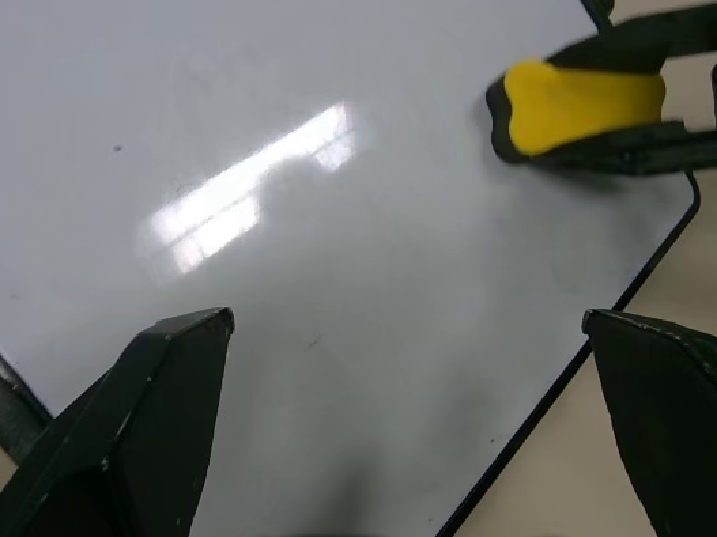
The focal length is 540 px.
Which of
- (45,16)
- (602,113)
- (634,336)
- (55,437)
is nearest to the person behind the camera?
(55,437)

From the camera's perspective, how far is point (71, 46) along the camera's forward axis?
5.35 inches

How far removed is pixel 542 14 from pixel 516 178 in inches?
3.10

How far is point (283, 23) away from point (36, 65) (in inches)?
2.79

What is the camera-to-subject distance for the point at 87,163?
0.435 feet

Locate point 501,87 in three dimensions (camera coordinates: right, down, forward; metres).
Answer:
(0.052, -0.066, 0.195)

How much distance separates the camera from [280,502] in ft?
0.440

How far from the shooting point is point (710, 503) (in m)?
0.067

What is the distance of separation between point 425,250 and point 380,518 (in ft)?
0.272

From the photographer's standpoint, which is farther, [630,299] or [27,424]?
[630,299]

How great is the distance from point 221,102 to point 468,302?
10.0 cm

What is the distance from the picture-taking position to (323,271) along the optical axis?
0.157 metres

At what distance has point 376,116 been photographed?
0.584 feet

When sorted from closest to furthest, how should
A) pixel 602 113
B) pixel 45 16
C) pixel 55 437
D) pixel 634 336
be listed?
1. pixel 55 437
2. pixel 634 336
3. pixel 45 16
4. pixel 602 113

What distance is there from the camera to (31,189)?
125 millimetres

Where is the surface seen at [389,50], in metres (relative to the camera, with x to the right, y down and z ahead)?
(0.011, -0.075, 0.185)

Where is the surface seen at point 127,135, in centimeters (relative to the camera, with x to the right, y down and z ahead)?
(-5.9, -3.4, 13.9)

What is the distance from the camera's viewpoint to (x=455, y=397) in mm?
168

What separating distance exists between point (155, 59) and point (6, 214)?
0.057 meters

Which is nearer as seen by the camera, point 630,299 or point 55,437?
point 55,437

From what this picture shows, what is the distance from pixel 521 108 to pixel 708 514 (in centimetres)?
15.5

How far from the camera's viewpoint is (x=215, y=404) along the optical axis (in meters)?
0.095

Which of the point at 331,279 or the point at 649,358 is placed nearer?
the point at 649,358
